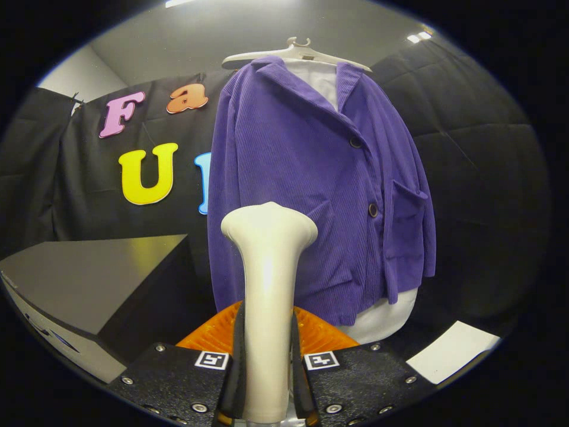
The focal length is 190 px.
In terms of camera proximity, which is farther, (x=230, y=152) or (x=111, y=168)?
(x=111, y=168)

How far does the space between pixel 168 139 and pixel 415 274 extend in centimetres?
106.6

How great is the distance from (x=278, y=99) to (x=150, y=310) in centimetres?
37.5

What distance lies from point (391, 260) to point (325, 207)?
0.160m

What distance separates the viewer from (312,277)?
0.276 m

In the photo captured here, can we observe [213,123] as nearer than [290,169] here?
No

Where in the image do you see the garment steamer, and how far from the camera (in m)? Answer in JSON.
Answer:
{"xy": [268, 279], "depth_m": 0.122}

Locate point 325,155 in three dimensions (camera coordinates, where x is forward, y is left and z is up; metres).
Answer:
(0.287, -0.065, 0.103)

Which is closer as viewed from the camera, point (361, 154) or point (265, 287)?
point (265, 287)

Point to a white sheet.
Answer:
[451,349]

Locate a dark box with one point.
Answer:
(101, 284)

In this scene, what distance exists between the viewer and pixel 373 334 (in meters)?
0.310

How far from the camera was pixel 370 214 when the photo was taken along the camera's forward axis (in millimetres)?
280

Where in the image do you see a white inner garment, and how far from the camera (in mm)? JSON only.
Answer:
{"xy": [386, 314], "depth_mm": 303}

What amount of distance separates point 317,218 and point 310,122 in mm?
177

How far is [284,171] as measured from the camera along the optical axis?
27.3cm

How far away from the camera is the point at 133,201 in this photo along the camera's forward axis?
68.0 cm

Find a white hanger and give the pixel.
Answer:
(297, 52)

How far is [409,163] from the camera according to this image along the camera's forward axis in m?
0.309

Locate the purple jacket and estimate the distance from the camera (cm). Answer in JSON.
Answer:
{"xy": [315, 195], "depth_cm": 28.1}

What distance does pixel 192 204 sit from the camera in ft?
2.521

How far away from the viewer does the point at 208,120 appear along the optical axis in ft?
2.585

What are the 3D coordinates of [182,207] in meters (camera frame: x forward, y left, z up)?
(0.758, 0.437, 0.035)
